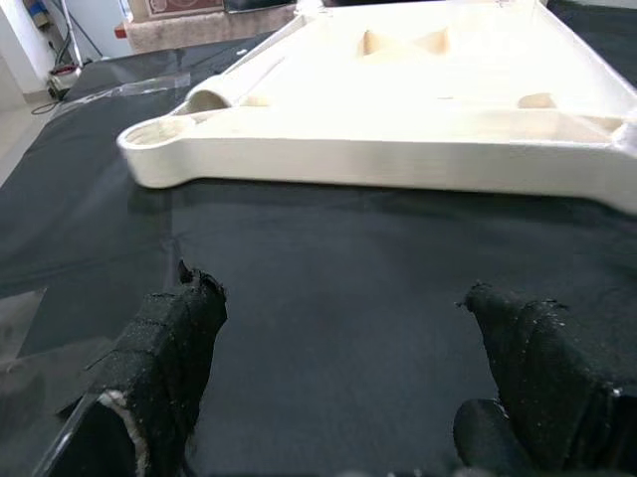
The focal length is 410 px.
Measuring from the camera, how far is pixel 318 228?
0.814ft

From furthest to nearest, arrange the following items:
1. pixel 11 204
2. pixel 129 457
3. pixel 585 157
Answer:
pixel 11 204 → pixel 585 157 → pixel 129 457

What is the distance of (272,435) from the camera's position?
15.0cm

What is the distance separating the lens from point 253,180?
0.302 meters

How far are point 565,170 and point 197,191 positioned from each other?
0.785ft

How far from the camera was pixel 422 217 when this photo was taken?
246 mm

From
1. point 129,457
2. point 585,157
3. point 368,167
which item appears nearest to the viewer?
point 129,457

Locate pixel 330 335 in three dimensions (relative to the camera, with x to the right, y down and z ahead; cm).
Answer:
(0.3, 4.4, 18.3)

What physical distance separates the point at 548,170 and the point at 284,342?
176 millimetres

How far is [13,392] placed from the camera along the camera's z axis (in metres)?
0.179

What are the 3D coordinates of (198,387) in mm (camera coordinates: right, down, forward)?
(-27, 32, 86)

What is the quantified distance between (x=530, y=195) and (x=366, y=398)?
0.564 feet

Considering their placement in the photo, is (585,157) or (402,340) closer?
(402,340)

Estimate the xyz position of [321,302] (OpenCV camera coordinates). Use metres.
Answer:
(-0.001, 0.032, 0.199)

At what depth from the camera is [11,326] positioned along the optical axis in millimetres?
211

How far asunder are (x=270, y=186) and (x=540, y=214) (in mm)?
176

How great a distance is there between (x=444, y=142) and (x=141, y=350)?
0.208 m

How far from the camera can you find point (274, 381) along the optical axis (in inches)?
6.61

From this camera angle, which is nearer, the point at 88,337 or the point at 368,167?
the point at 88,337

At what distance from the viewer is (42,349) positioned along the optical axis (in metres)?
0.197

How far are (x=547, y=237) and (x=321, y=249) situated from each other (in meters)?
0.123

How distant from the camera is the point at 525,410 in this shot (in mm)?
80
